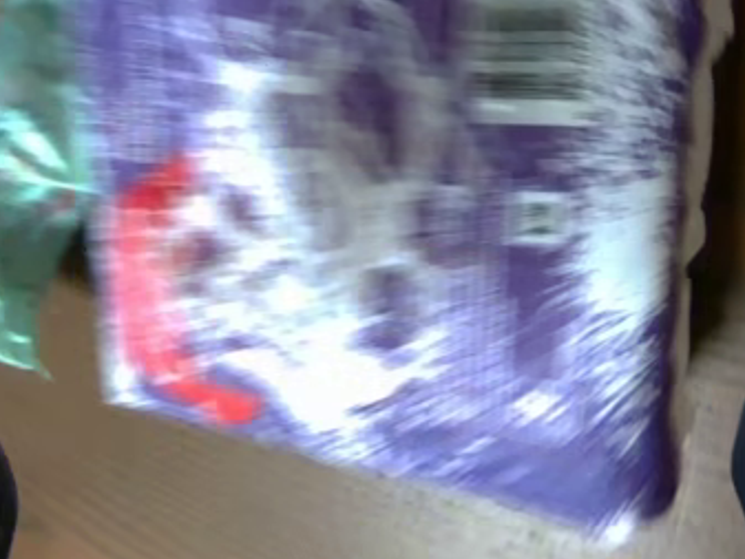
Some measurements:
(1) Figure out whether the green packet lies left or right of the hand.
Solution: Left
(2) Teleop check — nudging the hand 0.094 meters forward, would it still be short of the green packet? True or false?
Solution: True
